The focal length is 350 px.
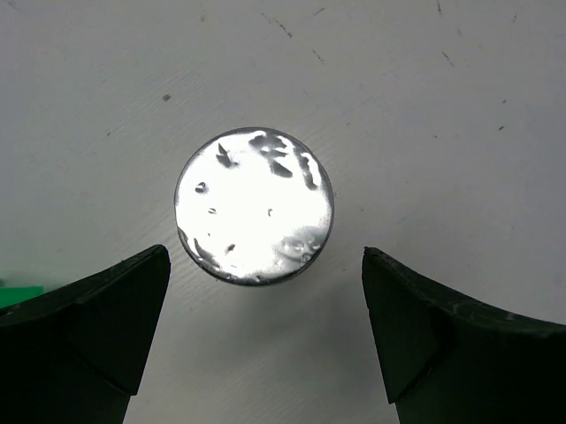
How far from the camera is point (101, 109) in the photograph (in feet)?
0.925

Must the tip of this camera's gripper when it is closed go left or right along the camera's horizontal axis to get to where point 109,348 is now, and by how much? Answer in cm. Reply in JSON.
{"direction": "left", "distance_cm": 4.2}

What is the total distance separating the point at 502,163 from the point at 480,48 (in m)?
0.095

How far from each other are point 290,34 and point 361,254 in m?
0.186

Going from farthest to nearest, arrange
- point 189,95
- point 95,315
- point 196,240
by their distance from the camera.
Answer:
1. point 189,95
2. point 196,240
3. point 95,315

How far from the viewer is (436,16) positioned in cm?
27.8

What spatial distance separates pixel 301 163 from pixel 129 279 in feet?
0.226

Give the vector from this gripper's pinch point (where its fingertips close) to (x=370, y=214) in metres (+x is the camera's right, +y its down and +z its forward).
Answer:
(0.078, -0.018, 0.117)

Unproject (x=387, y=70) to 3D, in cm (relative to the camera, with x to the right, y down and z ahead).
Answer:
(8.9, -11.6, 27.6)

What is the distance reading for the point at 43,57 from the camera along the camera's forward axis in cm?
28.8

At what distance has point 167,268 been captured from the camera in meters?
0.149

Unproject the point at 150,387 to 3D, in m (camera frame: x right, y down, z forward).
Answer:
(-0.095, 0.131, 0.262)

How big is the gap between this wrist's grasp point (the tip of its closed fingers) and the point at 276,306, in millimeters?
126

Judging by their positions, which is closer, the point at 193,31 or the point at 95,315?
the point at 95,315

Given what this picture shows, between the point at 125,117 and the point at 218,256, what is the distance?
0.696 ft

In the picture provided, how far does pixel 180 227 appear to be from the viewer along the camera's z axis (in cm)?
12.2

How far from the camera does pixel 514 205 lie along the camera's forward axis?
10.34 inches

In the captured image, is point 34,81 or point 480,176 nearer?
point 480,176

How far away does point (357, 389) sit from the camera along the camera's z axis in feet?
0.839

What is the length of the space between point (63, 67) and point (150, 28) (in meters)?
0.080

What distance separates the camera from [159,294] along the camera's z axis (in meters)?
0.138

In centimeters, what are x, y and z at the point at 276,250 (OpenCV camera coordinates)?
(0.0, 1.2, 12.1)

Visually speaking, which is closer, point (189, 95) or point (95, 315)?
point (95, 315)

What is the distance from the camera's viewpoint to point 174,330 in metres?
0.265

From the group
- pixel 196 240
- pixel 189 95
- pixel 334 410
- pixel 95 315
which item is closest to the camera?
pixel 95 315

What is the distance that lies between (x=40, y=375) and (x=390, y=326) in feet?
0.310

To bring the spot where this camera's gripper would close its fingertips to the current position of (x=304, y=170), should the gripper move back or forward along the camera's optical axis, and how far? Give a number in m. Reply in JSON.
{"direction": "back", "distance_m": 0.027}
